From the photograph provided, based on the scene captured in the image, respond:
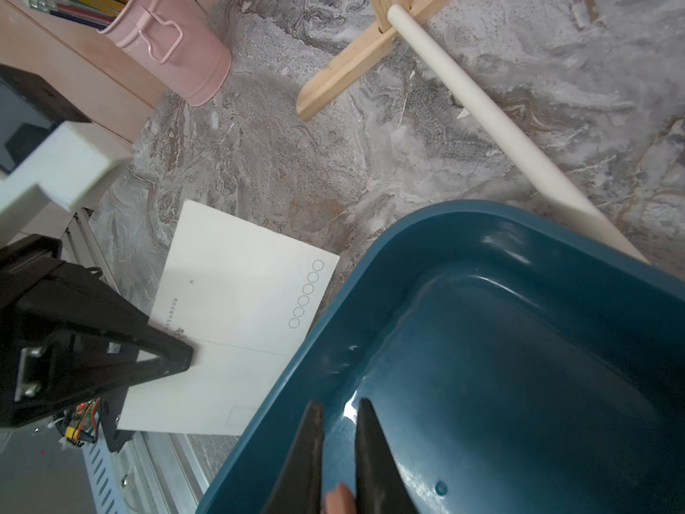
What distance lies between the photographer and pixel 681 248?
139 millimetres

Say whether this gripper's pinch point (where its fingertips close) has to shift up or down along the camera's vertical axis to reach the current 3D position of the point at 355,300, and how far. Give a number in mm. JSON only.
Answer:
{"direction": "up", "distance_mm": 29}

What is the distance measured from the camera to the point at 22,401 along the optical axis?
0.13 meters

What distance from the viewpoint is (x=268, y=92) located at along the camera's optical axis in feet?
1.10

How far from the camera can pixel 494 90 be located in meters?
0.20

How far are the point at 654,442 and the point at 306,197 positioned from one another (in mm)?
253

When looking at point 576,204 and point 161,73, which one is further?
point 161,73

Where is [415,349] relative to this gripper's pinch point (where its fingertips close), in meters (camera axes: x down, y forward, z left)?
(0.004, 0.084, -0.045)

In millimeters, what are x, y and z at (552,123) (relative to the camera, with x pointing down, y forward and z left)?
(-79, 180, -133)

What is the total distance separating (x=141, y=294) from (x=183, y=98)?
0.843 ft

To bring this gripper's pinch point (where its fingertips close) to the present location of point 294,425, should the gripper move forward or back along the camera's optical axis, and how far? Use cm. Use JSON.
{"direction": "forward", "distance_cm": 7.6}

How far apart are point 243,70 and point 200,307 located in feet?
1.08

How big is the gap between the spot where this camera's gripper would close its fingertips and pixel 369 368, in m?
0.10

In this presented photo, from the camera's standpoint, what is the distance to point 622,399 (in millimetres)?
133

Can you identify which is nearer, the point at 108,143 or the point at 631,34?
the point at 108,143

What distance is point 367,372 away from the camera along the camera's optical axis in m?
0.19

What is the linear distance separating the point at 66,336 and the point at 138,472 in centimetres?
22.3

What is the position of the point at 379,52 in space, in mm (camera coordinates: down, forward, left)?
(-172, 257, -33)

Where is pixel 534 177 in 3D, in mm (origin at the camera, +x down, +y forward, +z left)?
(-40, 154, -103)

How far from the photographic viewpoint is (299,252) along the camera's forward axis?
0.18 metres

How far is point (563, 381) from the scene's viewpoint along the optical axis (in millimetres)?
145

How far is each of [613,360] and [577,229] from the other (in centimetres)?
6.0

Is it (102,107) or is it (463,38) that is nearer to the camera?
(463,38)

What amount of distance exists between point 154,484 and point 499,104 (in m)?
0.41

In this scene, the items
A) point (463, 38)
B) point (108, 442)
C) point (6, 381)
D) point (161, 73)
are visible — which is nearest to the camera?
point (6, 381)

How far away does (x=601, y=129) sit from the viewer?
16.7cm

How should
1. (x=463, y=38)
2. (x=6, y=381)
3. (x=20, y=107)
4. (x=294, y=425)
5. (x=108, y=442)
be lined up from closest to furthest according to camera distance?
1. (x=20, y=107)
2. (x=6, y=381)
3. (x=294, y=425)
4. (x=463, y=38)
5. (x=108, y=442)
